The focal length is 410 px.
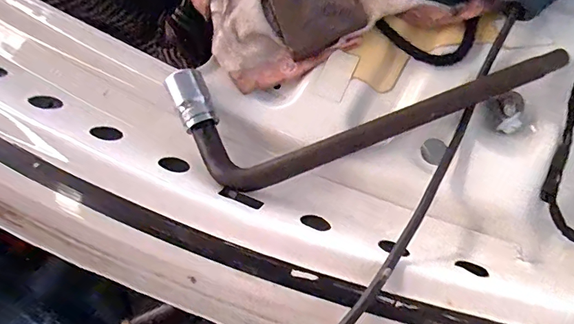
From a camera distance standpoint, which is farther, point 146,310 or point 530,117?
point 146,310

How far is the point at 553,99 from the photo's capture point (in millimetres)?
279

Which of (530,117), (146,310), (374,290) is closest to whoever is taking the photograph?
(374,290)

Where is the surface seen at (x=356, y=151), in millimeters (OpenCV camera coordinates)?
(46, -7, 267)

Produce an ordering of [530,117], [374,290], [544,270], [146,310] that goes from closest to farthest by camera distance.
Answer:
[374,290]
[544,270]
[530,117]
[146,310]

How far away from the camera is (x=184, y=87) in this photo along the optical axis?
0.273 meters

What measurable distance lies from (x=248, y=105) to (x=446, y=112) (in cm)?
13.7

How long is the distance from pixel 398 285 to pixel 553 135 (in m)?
0.160

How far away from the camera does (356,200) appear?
0.897 ft

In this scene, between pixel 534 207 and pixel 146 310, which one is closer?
pixel 534 207

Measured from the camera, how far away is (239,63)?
29.2 centimetres

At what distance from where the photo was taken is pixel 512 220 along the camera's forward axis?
0.258 m

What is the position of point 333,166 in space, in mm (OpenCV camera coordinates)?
(31, 2, 269)

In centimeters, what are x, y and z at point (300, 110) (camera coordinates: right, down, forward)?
(1.0, -3.7, 29.1)

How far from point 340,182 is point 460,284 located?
9.4 cm

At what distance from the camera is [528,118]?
0.277m

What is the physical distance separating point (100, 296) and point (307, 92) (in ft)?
2.105

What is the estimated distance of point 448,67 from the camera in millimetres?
288

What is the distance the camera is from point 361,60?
11.42 inches

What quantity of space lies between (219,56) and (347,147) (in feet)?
0.367

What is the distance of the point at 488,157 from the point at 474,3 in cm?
11.9

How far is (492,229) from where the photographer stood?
0.258 m

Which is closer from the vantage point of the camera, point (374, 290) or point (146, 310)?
point (374, 290)
